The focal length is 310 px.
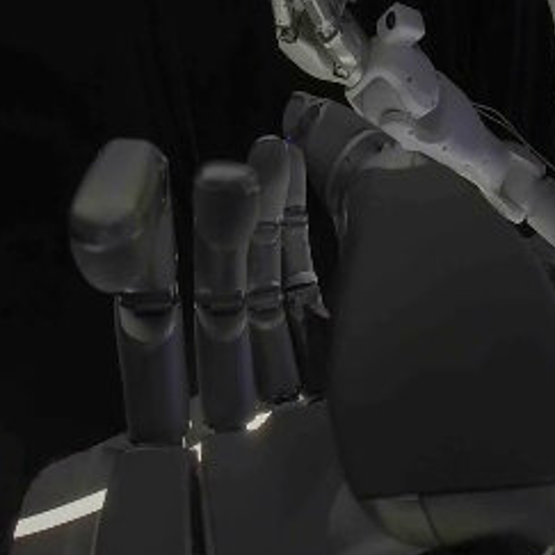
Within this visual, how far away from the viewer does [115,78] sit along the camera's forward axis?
65.4 cm

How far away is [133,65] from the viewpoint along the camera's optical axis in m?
0.660

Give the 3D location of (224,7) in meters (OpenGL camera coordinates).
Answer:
(-0.164, 0.539, -0.672)

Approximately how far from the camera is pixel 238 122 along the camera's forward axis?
837mm

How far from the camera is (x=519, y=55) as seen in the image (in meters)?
0.933

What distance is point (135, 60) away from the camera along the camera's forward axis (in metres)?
0.657

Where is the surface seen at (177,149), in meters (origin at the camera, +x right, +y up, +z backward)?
(-0.283, 0.267, -0.804)

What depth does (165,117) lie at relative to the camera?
2.478 ft

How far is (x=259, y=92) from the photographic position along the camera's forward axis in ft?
2.678

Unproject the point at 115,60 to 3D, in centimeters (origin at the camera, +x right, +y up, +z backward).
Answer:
(-41.6, 39.1, -63.3)

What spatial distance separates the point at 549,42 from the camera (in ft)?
2.826

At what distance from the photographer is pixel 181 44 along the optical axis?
0.681 m

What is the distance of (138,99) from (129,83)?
1.60 inches
